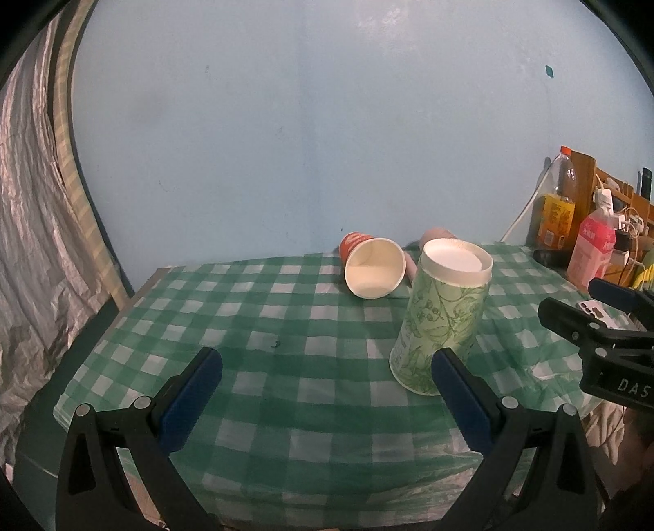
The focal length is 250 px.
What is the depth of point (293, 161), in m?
0.392
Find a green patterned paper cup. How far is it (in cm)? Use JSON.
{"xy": [442, 310], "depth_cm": 17.0}
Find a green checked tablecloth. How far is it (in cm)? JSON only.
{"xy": [285, 367], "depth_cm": 25.2}
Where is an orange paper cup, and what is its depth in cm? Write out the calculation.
Location: (372, 266)
Opposite edges: (375, 237), (375, 299)
Size in the image = 299 - 237 = 62 px
Actual size ≈ 8.6 cm
Depth = focal length × actual size / size in the image = 250 × 8.6 / 62 = 34.7 cm
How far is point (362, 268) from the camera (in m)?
0.383
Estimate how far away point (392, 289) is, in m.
0.348
